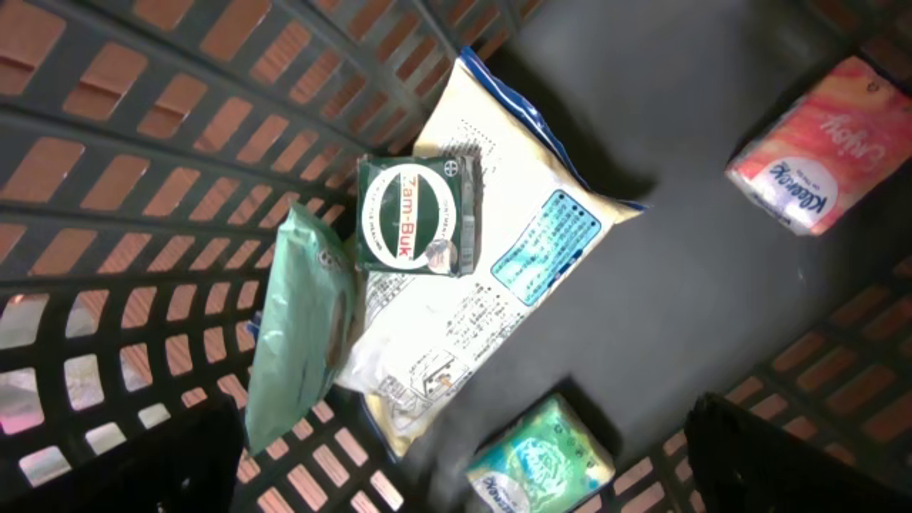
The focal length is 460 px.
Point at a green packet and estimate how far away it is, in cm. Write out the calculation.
Location: (416, 191)
Edges: (358, 214), (474, 216)
Size in the image = √((474 - 358)² + (216 - 214)²) = 116 px
Real size ≈ 6.5 cm
Distance from the camera = focal length × real size / size in the image = 460 × 6.5 / 116 = 25.8 cm
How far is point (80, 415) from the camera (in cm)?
19.7
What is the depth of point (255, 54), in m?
0.162
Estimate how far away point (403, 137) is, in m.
0.273
